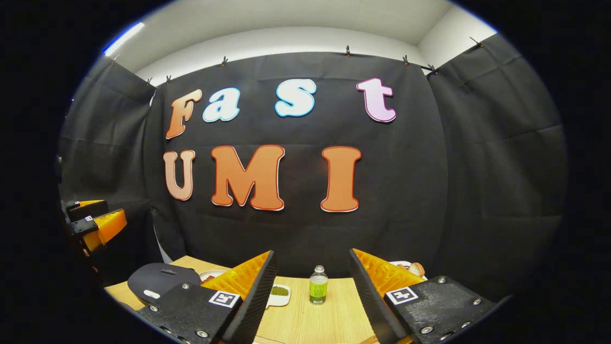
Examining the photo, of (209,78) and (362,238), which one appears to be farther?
(209,78)

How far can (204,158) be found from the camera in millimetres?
785

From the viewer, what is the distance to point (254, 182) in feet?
2.444

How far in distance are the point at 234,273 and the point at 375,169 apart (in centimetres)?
72.8

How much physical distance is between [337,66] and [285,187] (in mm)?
775

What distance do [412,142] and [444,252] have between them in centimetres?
66.7

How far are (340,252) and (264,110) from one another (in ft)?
2.703

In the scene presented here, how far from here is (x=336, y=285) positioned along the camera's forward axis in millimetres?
593

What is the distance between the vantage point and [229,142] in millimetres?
772

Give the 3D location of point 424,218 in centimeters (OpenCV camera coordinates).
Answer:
(57.5, 25.1, 66.5)

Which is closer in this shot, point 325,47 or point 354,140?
point 354,140

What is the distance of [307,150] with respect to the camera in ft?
2.444

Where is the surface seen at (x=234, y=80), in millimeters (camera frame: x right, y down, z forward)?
(-409, -588, 797)

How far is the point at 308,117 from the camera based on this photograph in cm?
75.3

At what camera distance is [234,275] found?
9.2 cm

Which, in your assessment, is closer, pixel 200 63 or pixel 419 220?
pixel 419 220

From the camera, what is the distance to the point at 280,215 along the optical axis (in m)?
0.736

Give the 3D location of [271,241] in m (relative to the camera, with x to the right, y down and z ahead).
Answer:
(-0.159, 0.362, 0.731)

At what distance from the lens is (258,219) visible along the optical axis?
74.2 centimetres

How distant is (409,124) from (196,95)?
4.054 feet

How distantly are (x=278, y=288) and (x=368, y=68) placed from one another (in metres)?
1.337
